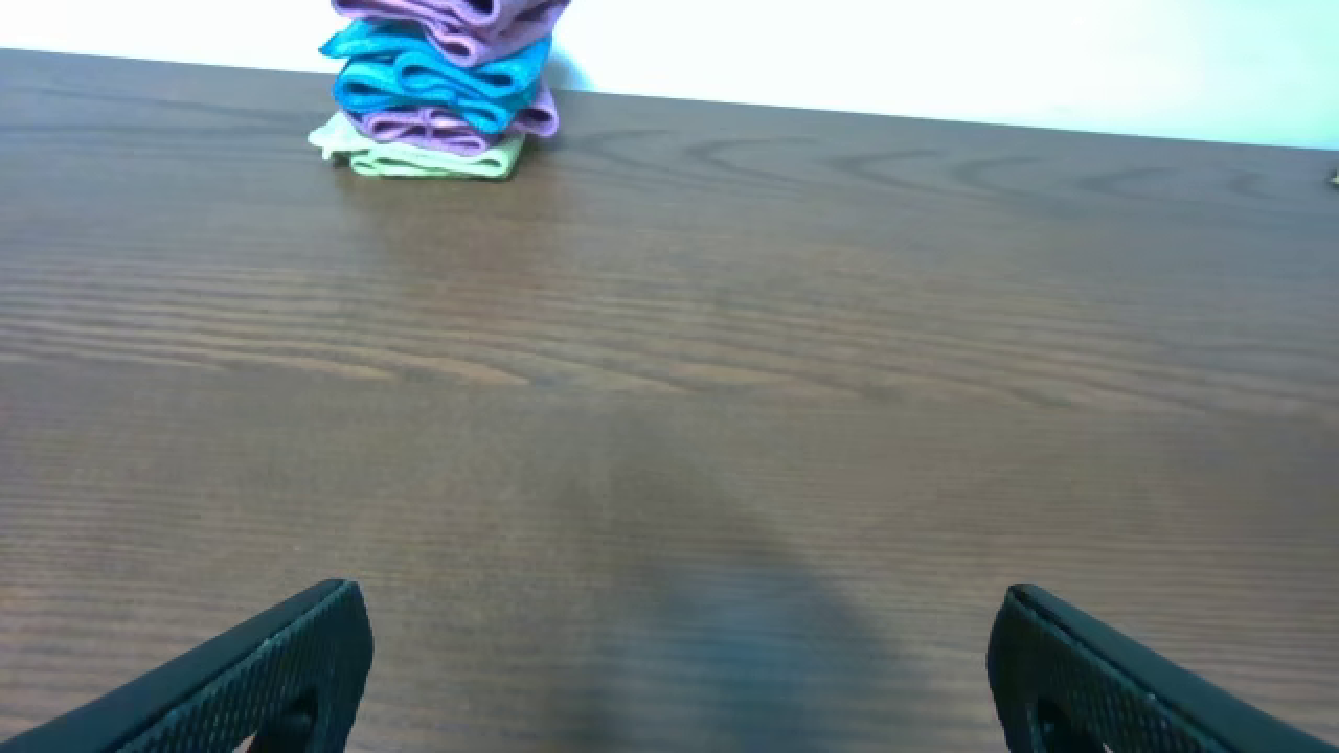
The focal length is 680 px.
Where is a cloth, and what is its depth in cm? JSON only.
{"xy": [392, 160], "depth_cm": 43.7}
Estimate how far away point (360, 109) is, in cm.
40.5
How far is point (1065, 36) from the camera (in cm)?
56.6
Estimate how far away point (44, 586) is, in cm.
23.1
